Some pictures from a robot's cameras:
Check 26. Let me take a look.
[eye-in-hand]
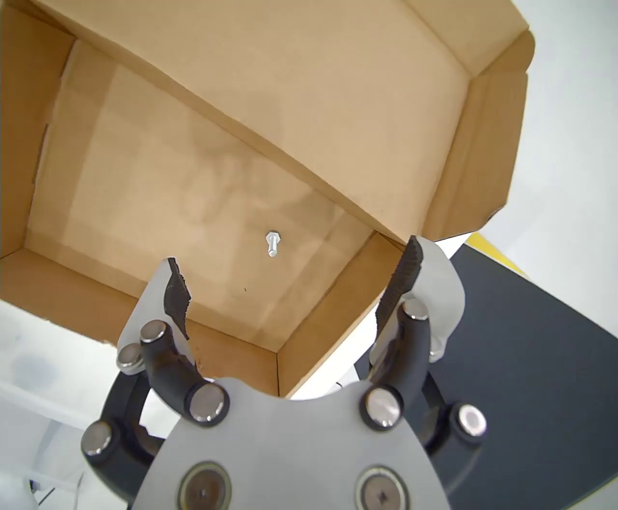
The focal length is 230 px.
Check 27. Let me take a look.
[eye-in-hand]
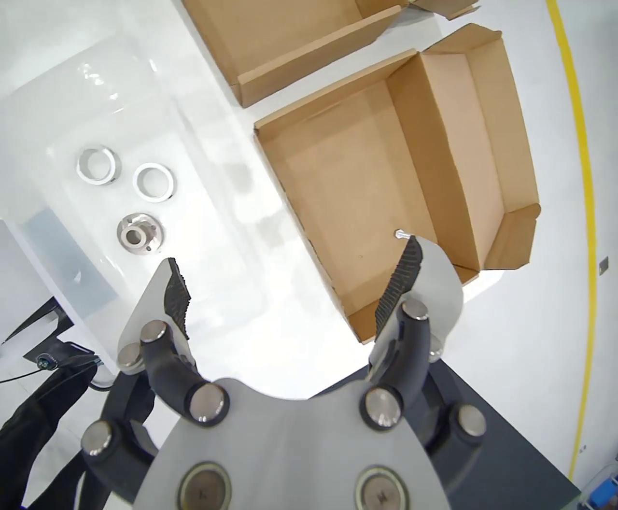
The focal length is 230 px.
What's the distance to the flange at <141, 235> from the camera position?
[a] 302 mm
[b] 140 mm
a

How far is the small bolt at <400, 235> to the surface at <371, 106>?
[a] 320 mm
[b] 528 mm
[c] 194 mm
c

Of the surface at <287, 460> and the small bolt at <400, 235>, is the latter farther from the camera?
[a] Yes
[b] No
a

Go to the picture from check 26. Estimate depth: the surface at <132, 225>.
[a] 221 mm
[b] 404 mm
a

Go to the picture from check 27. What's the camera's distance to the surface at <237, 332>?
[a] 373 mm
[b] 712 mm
a

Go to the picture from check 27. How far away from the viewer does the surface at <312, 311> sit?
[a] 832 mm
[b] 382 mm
b

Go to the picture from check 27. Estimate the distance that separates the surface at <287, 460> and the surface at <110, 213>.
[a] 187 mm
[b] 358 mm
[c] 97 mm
b

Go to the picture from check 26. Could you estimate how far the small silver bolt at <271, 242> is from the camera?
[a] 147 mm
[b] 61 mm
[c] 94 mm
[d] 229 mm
d

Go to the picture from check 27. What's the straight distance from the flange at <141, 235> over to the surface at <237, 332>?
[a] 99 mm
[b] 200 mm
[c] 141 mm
b

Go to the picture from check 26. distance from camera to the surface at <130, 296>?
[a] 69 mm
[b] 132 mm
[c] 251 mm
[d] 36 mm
c

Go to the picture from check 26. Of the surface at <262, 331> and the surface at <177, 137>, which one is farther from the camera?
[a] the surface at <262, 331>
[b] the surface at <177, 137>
a

